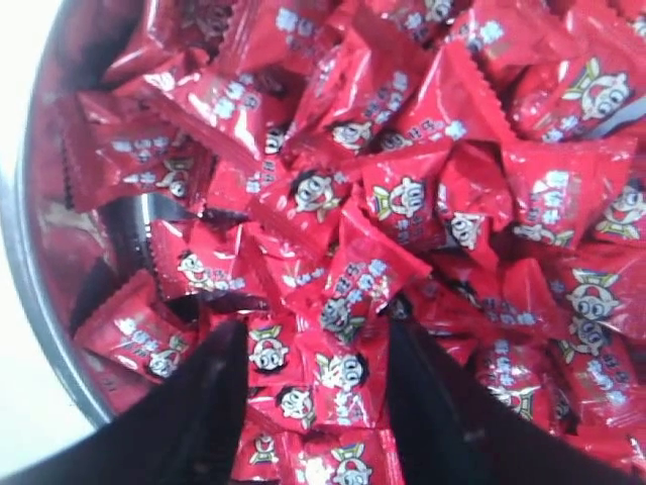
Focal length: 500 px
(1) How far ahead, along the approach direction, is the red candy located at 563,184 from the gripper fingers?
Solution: 2.2 cm forward.
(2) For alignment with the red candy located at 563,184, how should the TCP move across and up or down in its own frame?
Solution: Go 6.3 cm to the right and 3.6 cm up.
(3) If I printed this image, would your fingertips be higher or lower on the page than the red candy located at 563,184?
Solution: In the image, the fingertips appear lower than the red candy located at 563,184.
